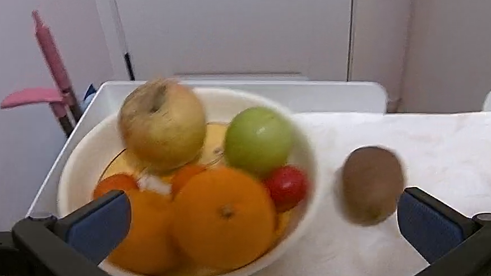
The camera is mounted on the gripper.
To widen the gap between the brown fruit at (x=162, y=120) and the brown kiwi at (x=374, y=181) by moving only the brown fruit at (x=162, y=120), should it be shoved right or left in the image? left
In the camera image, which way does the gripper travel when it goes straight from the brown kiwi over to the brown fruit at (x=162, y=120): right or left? left
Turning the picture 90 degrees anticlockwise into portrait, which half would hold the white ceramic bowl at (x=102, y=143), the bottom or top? bottom
